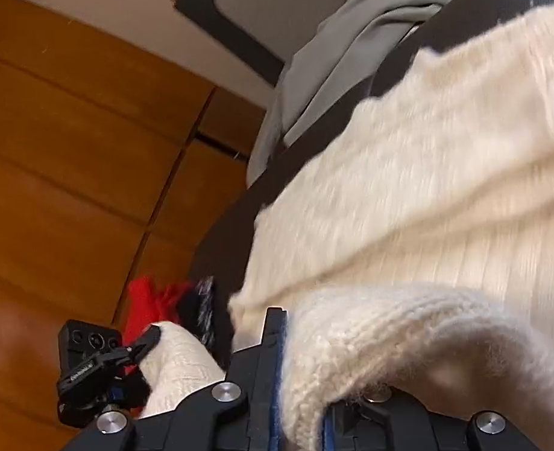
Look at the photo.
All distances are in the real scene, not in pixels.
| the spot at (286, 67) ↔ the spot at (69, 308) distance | 1.03 m |
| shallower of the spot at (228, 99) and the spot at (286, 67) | the spot at (286, 67) |
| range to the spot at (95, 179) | 1.22 m |
